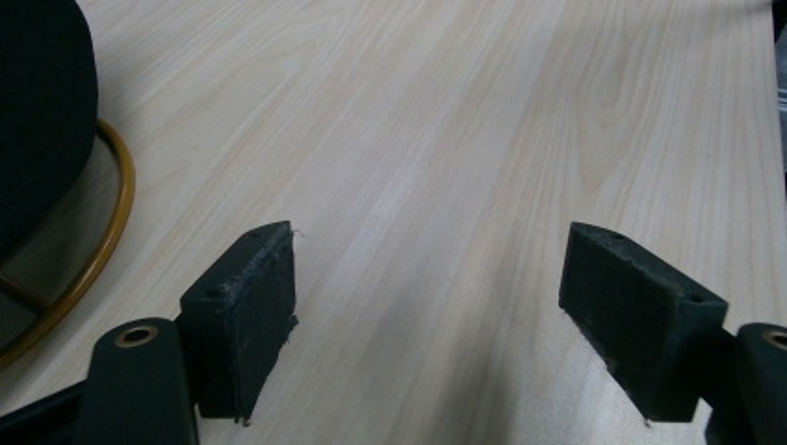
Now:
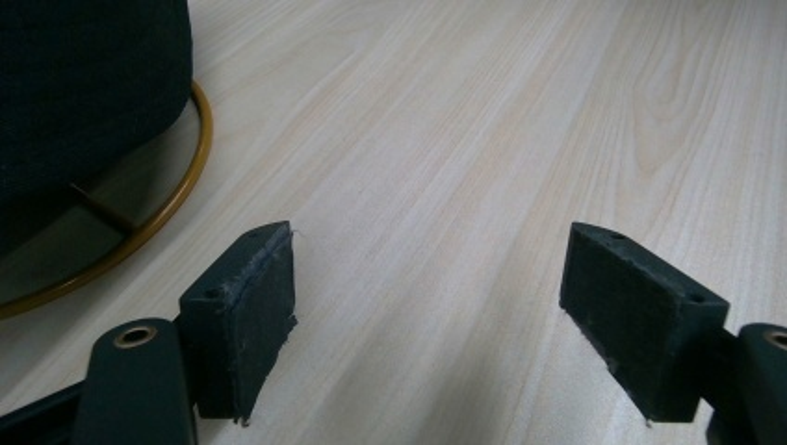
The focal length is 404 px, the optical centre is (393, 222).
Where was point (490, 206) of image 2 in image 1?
[429, 241]
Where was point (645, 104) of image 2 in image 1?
[588, 109]
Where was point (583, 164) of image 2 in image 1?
[526, 183]
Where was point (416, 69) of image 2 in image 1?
[349, 92]
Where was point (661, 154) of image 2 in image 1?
[606, 164]
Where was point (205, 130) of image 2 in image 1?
[125, 184]
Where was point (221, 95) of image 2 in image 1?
[144, 141]
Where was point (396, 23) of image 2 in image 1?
[328, 42]
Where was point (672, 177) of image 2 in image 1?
[618, 188]
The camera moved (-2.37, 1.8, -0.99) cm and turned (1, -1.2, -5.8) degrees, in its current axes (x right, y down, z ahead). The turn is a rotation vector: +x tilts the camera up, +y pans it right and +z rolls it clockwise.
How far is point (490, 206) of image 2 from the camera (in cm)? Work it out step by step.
In image 1: (429, 241)
Lens distortion: small
With the camera's turn undone = (429, 241) rotated by (-1, 1.2, 5.8) degrees = (435, 252)
Disparity in x = 435 − 490 = -55 px
Pixels from centre = 435 − 393 = 42 px
Depth = (focal length × move right − pixels from centre × move ahead) ÷ disparity = (404 × (-2.37) − 42 × (-0.99)) ÷ (-55) = (-957.48 − (-41.58)) ÷ (-55) = -915.9 ÷ (-55) = 16.7 cm
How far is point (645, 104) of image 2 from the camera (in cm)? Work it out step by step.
In image 1: (588, 109)
Lens distortion: small
With the camera's turn undone = (588, 109) rotated by (-1, 1.2, 5.8) degrees = (608, 136)
Disparity in x = 608 − 645 = -37 px
Pixels from centre = 608 − 393 = 215 px
Depth = (focal length × move right − pixels from centre × move ahead) ÷ disparity = (404 × (-2.37) − 215 × (-0.99)) ÷ (-37) = (-957.48 − (-212.85)) ÷ (-37) = -744.63 ÷ (-37) = 20.1 cm
